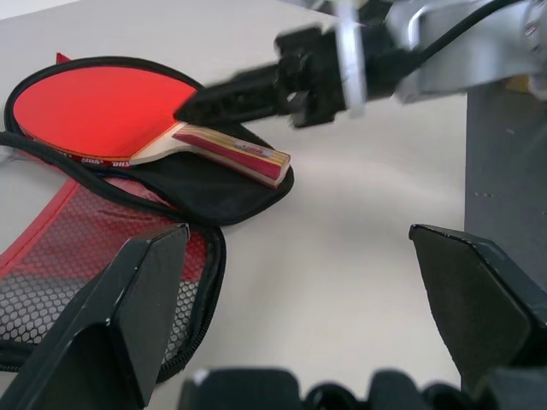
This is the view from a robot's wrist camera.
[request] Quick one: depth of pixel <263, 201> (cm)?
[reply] around 26.2 cm
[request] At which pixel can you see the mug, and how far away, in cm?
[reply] I can't spot any mug.
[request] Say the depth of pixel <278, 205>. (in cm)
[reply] around 26.8 cm
